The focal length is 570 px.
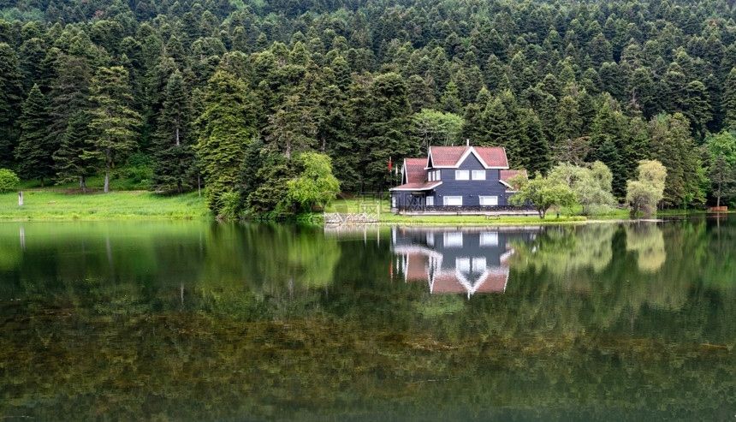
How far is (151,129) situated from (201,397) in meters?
75.4

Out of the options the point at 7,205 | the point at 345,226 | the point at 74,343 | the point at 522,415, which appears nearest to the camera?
the point at 522,415

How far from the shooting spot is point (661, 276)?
21469mm

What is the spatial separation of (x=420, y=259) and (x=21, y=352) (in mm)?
17278

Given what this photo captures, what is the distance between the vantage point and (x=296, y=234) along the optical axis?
136 ft

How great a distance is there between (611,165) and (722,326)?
5727 centimetres

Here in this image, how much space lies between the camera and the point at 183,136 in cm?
7019

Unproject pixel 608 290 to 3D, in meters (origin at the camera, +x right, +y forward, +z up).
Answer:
(7.83, 18.52, -2.60)

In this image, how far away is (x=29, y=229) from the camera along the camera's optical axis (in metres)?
44.1

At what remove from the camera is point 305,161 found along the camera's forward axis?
54.6 m

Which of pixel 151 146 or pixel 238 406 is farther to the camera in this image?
pixel 151 146

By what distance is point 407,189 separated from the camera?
5988 centimetres

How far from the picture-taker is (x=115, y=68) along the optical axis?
72.6 meters

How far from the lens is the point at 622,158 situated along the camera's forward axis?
68625mm

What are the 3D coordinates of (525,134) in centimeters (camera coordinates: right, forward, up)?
(1907, 6894, 925)

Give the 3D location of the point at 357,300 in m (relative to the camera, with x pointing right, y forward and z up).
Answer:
(-0.32, 17.12, -2.69)

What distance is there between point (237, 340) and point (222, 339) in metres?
0.38

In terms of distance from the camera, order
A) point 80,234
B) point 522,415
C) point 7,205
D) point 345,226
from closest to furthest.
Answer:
point 522,415, point 80,234, point 345,226, point 7,205

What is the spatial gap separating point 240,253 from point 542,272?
14.9 meters

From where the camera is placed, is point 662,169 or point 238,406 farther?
point 662,169

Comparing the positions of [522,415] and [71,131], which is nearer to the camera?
[522,415]

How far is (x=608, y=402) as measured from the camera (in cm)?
959

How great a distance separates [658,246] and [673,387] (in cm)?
2407
